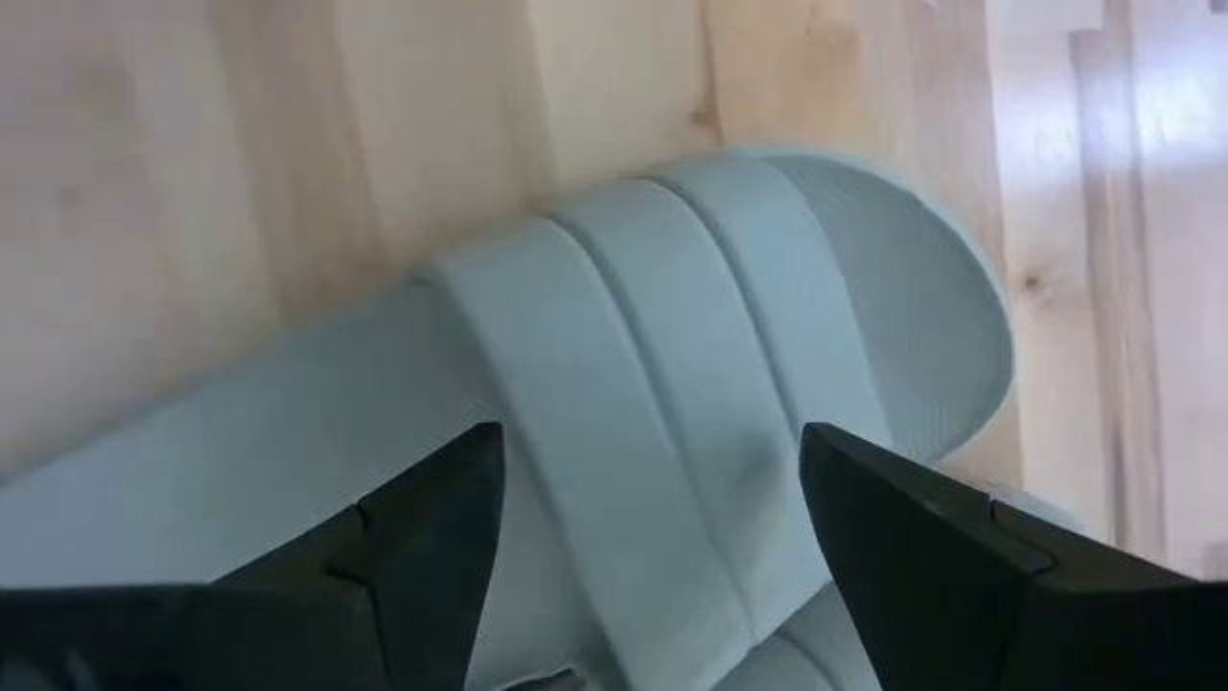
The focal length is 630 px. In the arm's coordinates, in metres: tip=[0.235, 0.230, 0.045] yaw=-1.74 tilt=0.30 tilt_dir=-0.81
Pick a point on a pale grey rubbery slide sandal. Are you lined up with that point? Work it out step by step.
Pale grey rubbery slide sandal: at (653, 482)
Where the gripper would land: (673, 448)
Gap right in the picture ≈ -0.004 m
Gap up in the picture ≈ -0.005 m
Picture right, in the arm's axes = (cos(yaw), sin(yaw)) = (cos(-1.74), sin(-1.74)) = (-0.168, -0.986)
Picture up, in the arm's axes = (-sin(yaw), cos(yaw)) = (0.986, -0.168)
Move = gap right × picture right + gap up × picture up = -0.004 × (-0.168, -0.986) + (-0.005) × (0.986, -0.168) = (-0.004, 0.005) m
New position = tip + move = (0.235, 0.230) + (-0.004, 0.005) = (0.231, 0.235) m
Length of the move = √((-0.004)² + 0.005²) = 0.006 m
Lined up (within 0.02 m)? 0.006 < 0.02, so yes
